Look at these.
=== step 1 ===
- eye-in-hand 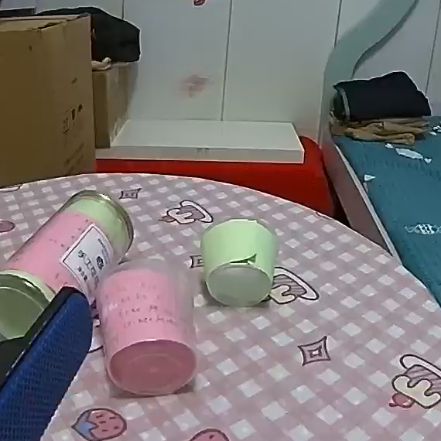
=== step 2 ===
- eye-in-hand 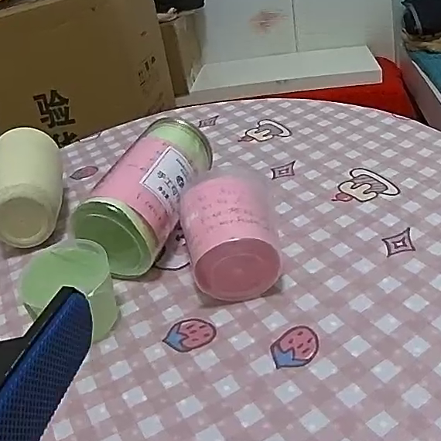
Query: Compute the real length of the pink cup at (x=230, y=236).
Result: 8.7 cm.
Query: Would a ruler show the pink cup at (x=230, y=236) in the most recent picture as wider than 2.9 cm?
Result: Yes.
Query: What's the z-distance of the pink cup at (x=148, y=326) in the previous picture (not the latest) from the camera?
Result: 26.0 cm.
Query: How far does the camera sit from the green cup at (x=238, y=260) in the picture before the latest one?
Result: 34.1 cm.
